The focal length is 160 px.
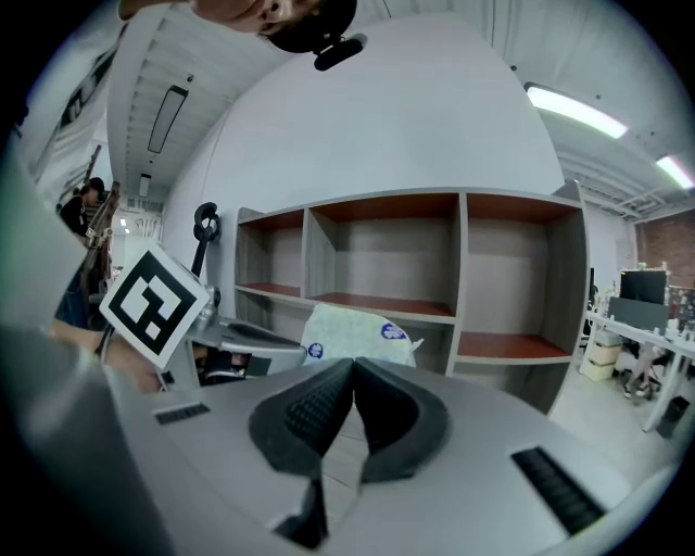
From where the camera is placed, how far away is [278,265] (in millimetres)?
557

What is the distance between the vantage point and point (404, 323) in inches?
14.78

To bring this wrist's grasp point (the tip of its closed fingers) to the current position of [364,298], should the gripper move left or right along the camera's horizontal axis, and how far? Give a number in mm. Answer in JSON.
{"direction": "right", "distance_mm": 39}

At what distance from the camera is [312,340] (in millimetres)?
192

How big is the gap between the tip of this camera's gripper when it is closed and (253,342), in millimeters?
89

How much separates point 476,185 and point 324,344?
0.46 metres

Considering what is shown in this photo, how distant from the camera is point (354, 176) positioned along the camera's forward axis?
17.10 inches

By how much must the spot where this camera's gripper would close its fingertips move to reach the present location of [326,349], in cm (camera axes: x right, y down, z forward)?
(-2.2, 3.2, 7.6)

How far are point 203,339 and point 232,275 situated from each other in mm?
774

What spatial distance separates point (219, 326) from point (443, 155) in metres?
0.55

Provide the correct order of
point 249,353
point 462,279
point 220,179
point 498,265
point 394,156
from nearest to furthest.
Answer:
1. point 249,353
2. point 462,279
3. point 498,265
4. point 394,156
5. point 220,179

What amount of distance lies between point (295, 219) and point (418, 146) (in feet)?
1.30

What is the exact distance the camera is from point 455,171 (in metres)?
0.32

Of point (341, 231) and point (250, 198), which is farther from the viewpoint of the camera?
point (250, 198)

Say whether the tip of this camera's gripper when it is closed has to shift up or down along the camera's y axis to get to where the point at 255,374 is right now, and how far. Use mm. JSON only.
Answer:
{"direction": "down", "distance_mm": 34}

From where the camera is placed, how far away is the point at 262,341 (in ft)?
0.48

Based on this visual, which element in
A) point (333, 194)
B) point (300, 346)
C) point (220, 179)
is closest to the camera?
point (300, 346)

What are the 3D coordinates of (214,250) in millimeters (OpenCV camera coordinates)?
(-815, -160, 811)

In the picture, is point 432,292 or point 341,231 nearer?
point 432,292

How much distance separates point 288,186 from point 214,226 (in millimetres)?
626

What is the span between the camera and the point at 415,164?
36.3cm

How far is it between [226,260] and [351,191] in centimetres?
73.3

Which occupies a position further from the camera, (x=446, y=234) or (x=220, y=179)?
(x=220, y=179)

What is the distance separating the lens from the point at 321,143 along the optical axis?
0.48 metres

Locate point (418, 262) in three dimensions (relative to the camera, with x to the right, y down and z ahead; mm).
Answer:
(160, -35, 373)

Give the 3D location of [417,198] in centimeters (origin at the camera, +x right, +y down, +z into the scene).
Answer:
(11.8, -14.0, 26.4)

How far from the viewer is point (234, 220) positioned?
0.71 m
